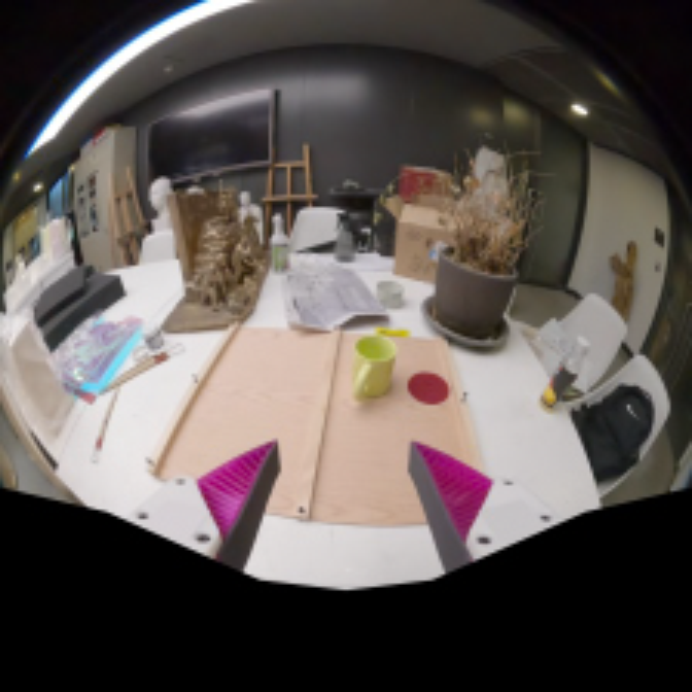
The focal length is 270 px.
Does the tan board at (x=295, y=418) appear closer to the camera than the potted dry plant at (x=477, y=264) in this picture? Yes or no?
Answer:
Yes.
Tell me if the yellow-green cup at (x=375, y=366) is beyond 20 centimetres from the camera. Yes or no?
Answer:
Yes.
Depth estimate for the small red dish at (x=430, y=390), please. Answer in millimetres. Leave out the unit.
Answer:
535
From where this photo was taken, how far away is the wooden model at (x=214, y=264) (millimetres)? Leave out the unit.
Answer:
661
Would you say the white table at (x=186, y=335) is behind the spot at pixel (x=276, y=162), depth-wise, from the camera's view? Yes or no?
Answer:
No.
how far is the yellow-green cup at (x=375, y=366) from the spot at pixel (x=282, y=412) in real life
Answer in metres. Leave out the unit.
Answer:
0.191
